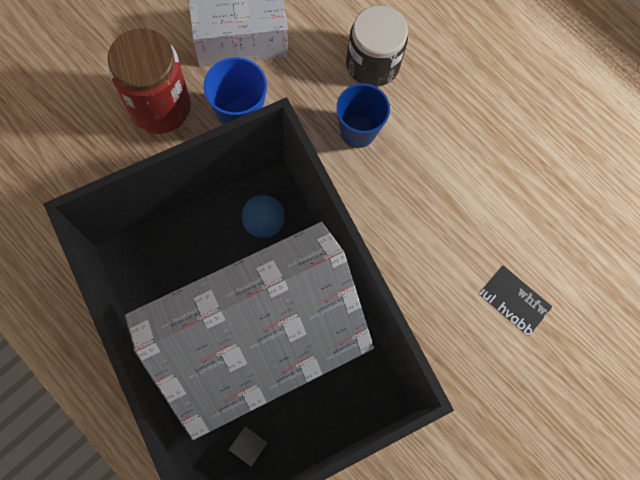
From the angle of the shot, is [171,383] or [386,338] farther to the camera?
[386,338]

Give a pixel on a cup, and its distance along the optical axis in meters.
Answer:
[235,88], 0.986 meters

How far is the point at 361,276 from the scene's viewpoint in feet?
2.765

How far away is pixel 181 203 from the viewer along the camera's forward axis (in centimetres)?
95.7

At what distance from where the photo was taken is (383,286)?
30.68 inches

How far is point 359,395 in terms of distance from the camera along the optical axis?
0.911m

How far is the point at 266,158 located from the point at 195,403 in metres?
0.360

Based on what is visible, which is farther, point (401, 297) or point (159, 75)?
point (401, 297)

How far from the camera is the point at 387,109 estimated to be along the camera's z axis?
941 mm

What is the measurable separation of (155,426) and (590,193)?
2.162ft

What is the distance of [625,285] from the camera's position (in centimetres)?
96.7

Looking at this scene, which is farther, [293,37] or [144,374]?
[293,37]

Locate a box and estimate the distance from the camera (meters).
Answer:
(252, 330), 0.706 meters

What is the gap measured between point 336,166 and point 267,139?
13.5cm

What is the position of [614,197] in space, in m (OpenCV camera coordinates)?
(0.413, -0.060, 1.000)

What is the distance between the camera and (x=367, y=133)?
0.932 m

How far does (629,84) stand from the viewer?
1.048 m

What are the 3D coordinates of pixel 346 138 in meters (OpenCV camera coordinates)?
(0.036, -0.139, 0.980)

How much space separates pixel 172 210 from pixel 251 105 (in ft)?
0.617
